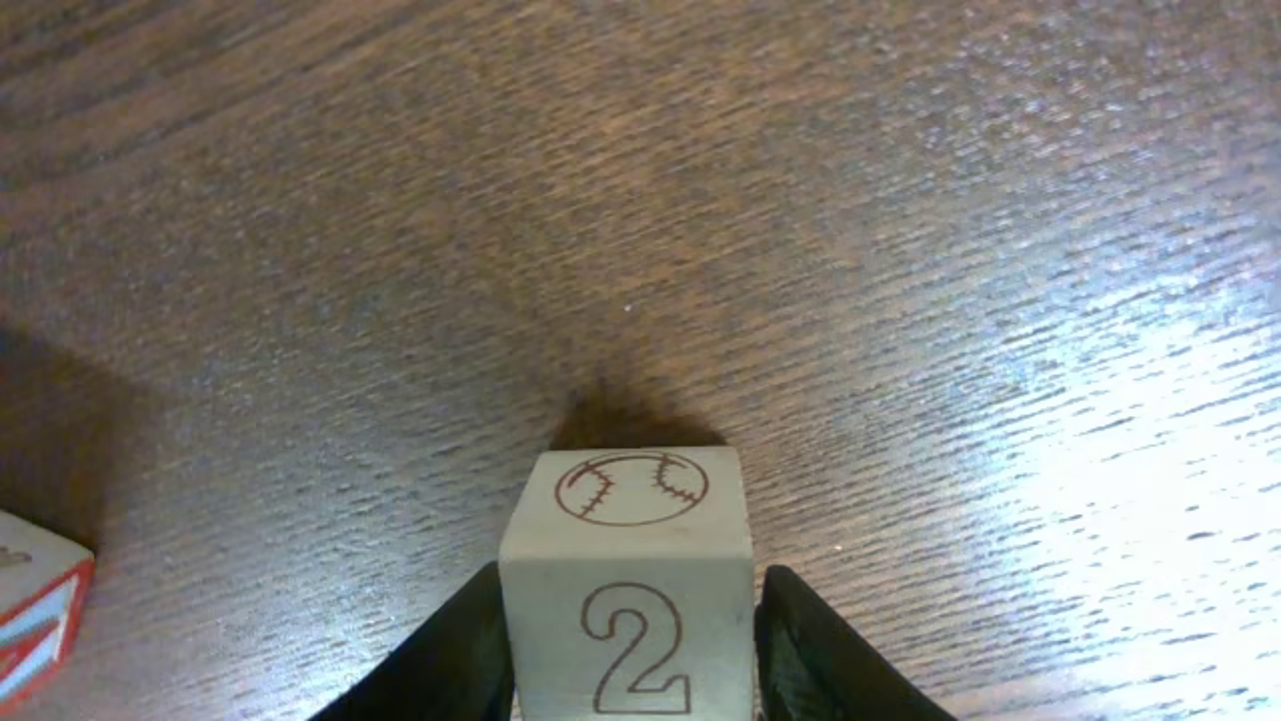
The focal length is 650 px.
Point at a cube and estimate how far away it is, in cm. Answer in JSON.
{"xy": [625, 557], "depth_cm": 7.7}
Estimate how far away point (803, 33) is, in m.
0.085
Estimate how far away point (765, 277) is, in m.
0.095
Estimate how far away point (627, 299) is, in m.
0.097
